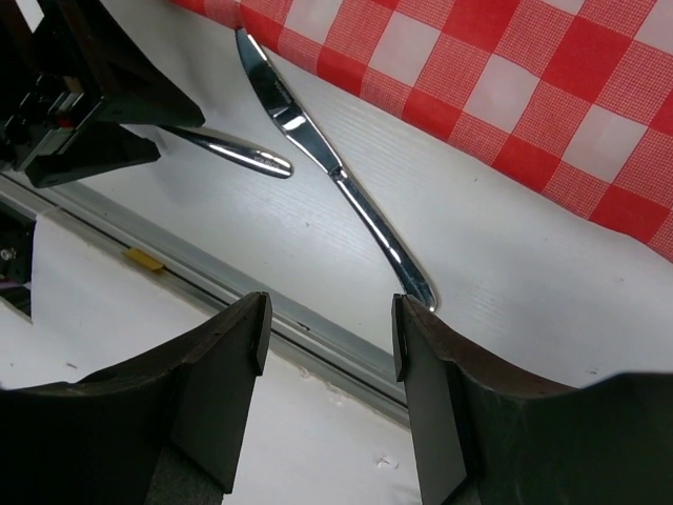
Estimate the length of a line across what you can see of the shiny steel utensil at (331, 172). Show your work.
Real span ≈ 21.4 cm
Endpoints: (237, 44), (431, 309)
Span in pixels = sqrt((431 - 237)^2 + (309 - 44)^2) = 328 px
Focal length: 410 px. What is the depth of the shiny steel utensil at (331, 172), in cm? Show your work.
Distance from the camera = focal length * real span / span in pixels = 410 * 21.4 / 328 = 26.8 cm
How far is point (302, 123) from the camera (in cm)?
26.7
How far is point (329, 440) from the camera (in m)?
0.33
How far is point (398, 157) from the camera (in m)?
0.26
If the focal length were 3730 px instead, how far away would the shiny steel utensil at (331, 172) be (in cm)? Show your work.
Distance from the camera = focal length * real span / span in pixels = 3730 * 21.4 / 328 = 243.4 cm
